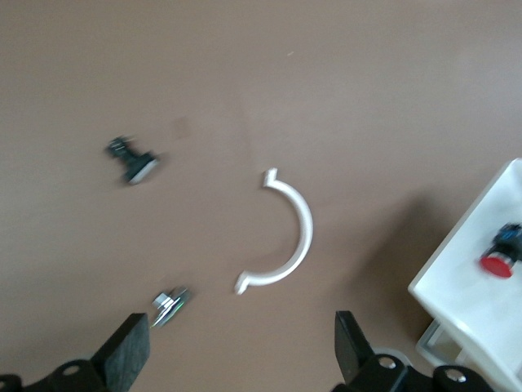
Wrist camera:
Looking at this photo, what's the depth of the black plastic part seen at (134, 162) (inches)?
About 17.0 in
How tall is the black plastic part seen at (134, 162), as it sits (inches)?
About 1.2 in
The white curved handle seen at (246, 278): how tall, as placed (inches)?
About 0.7 in
